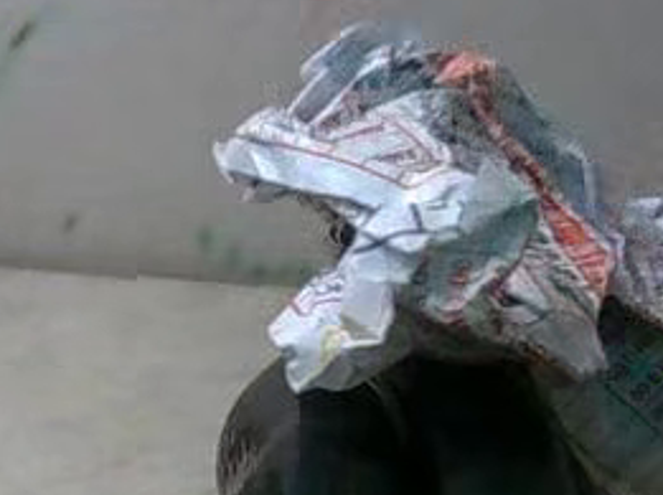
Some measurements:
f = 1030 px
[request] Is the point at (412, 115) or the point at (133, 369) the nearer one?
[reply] point at (412, 115)
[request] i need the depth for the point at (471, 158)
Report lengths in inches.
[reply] 3.5
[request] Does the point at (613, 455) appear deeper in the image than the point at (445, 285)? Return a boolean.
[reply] true
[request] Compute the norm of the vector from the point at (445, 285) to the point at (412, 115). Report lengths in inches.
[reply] 0.8
